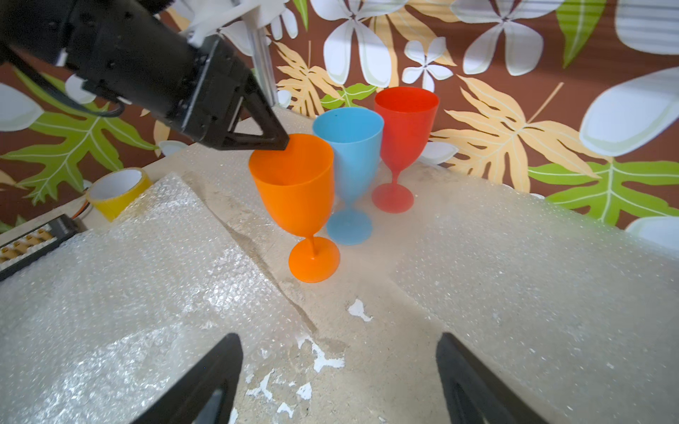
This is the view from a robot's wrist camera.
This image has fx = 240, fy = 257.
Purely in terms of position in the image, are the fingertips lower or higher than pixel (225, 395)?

Higher

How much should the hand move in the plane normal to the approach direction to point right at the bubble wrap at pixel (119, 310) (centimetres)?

Left 28.8 centimetres; down 15.8 centimetres

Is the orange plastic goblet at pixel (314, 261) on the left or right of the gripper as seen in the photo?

Left

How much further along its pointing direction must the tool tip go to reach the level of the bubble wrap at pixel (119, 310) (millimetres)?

159 millimetres

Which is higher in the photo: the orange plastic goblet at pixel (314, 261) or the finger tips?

The orange plastic goblet at pixel (314, 261)

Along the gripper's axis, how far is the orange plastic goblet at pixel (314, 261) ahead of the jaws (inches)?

8.5 inches

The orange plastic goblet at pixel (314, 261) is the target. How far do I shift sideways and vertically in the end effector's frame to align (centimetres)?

Left 3.6 centimetres; down 12.7 centimetres

